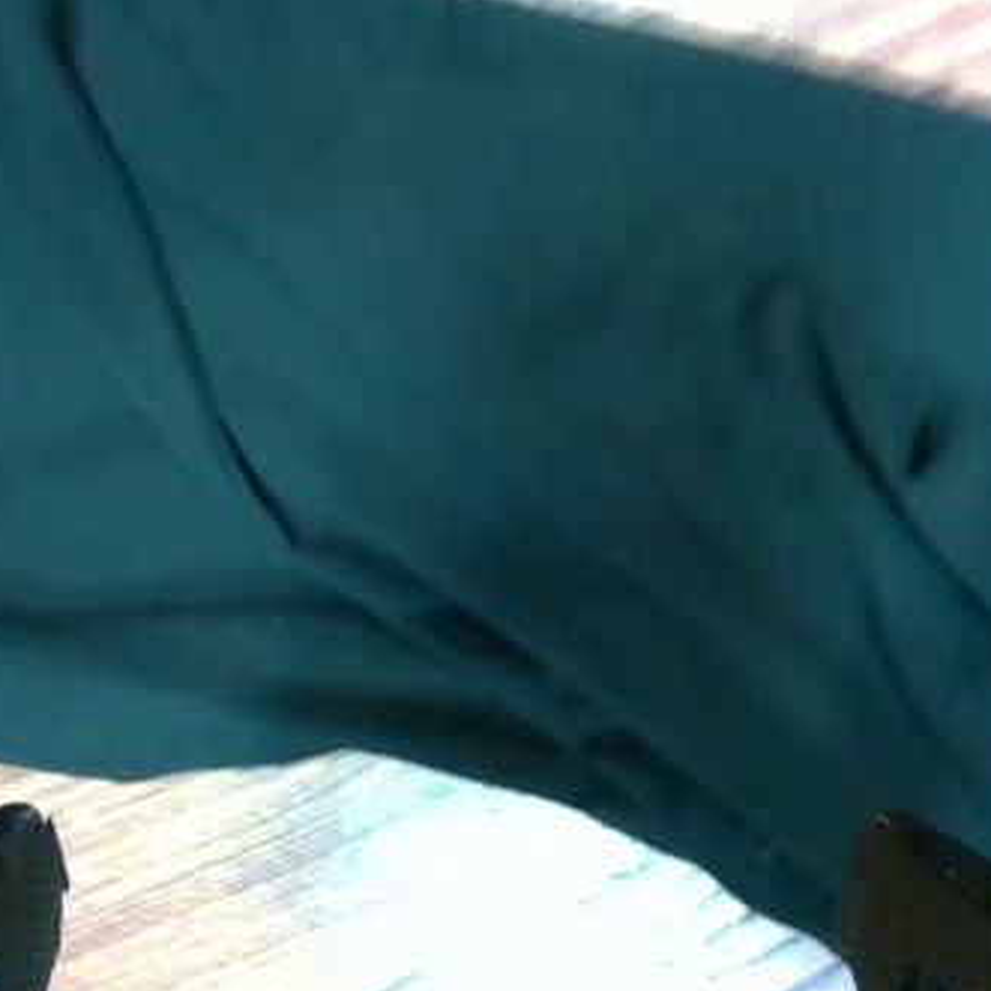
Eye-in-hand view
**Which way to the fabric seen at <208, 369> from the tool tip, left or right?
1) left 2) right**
1

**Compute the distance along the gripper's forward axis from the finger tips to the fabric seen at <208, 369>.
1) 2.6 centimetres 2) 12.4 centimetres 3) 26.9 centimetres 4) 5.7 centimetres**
2

